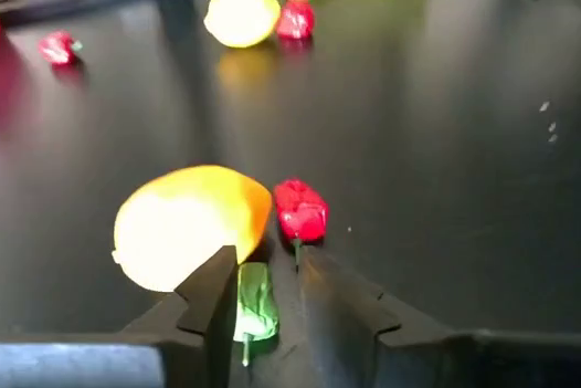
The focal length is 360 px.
- How far to go forward till I'm level with the red pepper @ x=302, y=208? Report lengths in mm.
- Roughly 78 millimeters ahead of the tips.
- How far apart sideways are the gripper tips and the red pepper @ x=302, y=208, and in what direction? Report lengths in mm.
- From here, 22 millimeters right.
- Is the pointing axis of your fingers within 50 millimeters of the yellow lemon @ x=197, y=211? Return a boolean.
- True
- How far in front of the end effector tip, along its axis, is the yellow lemon @ x=197, y=211? Report lengths in mm.
- Looks like 51 millimeters.
